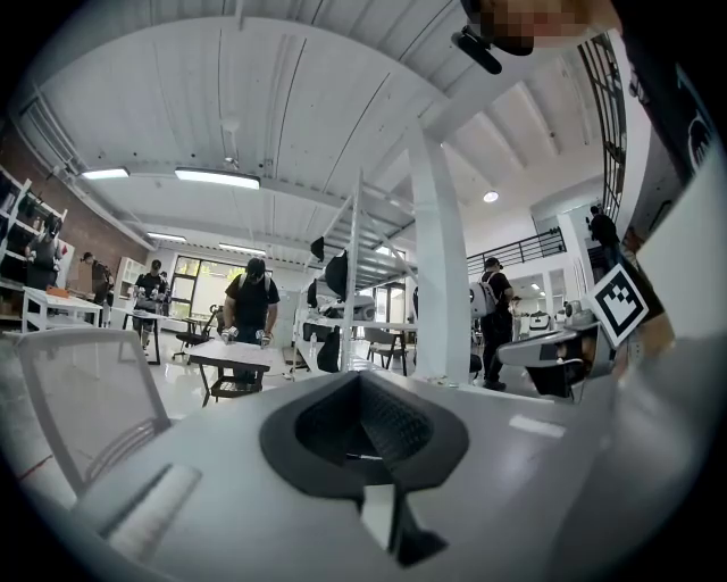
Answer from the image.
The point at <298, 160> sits 1.82 m from the camera.
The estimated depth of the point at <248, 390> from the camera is 1.19 m.
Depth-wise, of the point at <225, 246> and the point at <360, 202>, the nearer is the point at <360, 202>.
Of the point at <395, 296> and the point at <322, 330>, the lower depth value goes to the point at <322, 330>.
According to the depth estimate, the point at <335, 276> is 0.88 m from the camera.
